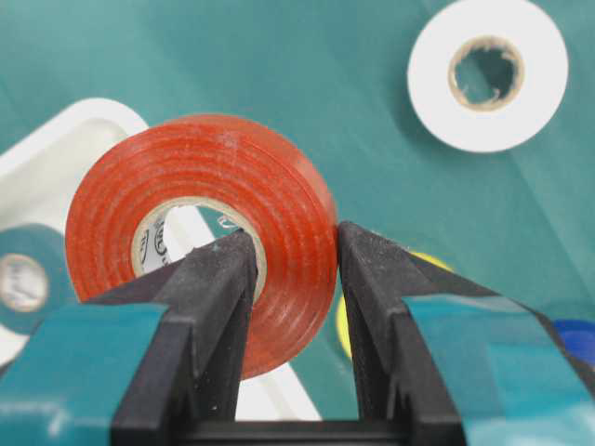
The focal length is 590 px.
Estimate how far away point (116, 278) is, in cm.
15.4
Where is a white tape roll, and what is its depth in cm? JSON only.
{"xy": [513, 27], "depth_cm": 28.7}
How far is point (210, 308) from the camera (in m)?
0.09
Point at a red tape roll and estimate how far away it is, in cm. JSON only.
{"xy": [228, 160], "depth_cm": 14.0}
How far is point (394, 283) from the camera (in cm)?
10.4
